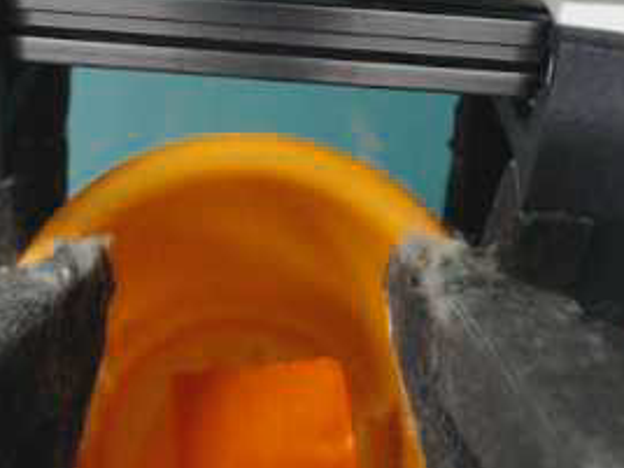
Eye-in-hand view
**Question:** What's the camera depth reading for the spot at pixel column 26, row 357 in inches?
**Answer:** around 4.7 inches

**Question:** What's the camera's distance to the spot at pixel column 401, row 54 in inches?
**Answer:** around 6.1 inches

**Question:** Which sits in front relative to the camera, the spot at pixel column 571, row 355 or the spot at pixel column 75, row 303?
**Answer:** the spot at pixel column 571, row 355

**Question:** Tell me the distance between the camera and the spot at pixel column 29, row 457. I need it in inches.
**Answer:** around 4.9 inches

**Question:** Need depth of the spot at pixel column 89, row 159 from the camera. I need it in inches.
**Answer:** around 13.0 inches

